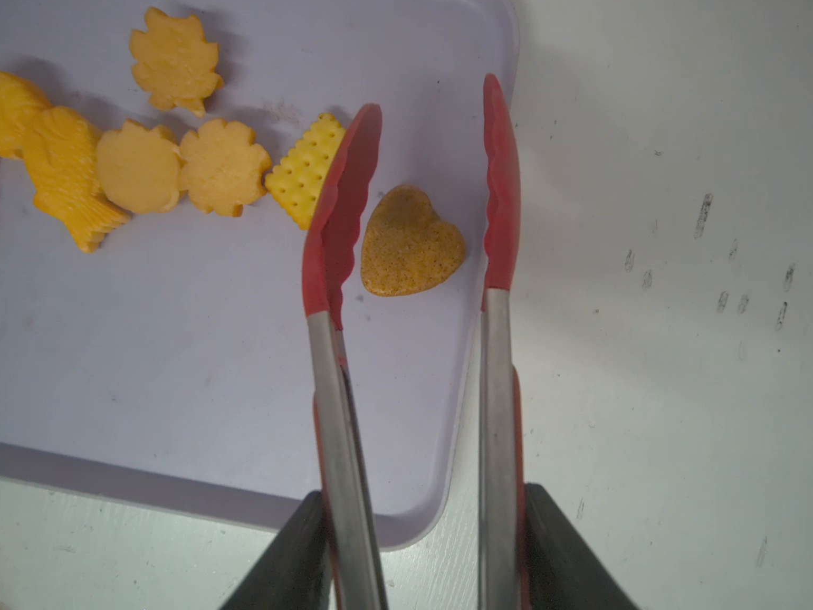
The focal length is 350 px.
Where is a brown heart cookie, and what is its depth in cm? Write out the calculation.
Location: (411, 246)
Edge pixels: (363, 284), (439, 215)
Size in pixels = sqrt((439 - 363)^2 + (284 - 215)^2) = 103 px
Physical size ≈ 4.9 cm
Distance = focal length * physical size / size in pixels = 350 * 4.9 / 103 = 16.7 cm
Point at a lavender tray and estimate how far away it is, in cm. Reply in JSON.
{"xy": [144, 360], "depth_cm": 18.9}
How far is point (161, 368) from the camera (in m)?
0.189
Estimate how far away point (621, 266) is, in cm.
17.9
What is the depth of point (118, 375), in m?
0.190
